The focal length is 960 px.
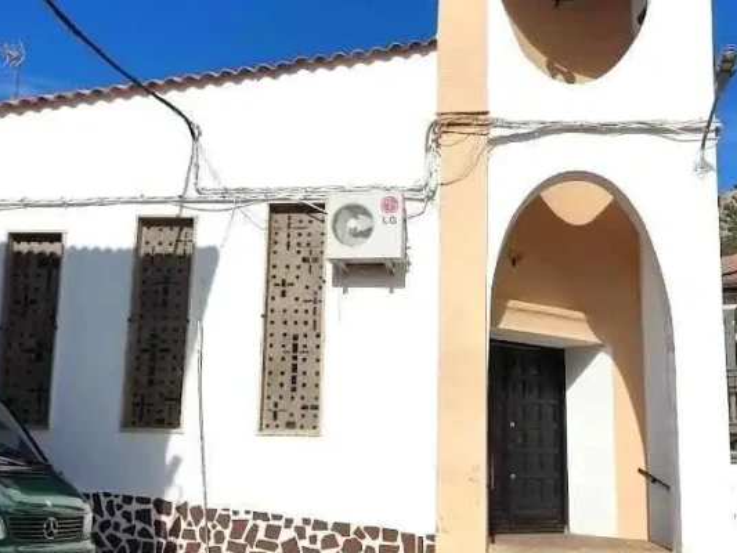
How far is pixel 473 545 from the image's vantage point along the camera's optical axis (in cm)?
916

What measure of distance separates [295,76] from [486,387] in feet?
13.0

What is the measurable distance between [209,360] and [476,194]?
130 inches

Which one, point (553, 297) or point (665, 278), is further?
point (553, 297)

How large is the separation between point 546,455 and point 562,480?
1.11ft

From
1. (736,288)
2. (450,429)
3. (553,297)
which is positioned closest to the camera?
(450,429)

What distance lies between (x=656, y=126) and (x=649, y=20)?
121cm

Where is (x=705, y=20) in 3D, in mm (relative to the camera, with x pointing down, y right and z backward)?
(-2679, 3523, -10075)

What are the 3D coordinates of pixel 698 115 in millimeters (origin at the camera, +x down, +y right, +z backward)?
(-1647, 3378, -9863)

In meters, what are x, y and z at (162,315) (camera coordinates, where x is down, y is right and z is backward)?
(0.43, -2.25, -10.49)

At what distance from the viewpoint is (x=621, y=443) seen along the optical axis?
11039 millimetres

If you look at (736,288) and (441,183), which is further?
(736,288)

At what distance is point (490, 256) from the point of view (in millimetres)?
9658

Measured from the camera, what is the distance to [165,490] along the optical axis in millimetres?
10046

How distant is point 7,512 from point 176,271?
399 centimetres

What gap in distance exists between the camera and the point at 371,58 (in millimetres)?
10258

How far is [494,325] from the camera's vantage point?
416 inches

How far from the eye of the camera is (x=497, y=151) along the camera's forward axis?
32.5 feet

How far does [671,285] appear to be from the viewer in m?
9.68

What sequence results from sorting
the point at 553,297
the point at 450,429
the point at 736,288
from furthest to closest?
1. the point at 736,288
2. the point at 553,297
3. the point at 450,429

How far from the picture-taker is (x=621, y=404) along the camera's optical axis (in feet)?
36.5

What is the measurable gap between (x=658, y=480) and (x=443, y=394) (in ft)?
9.31
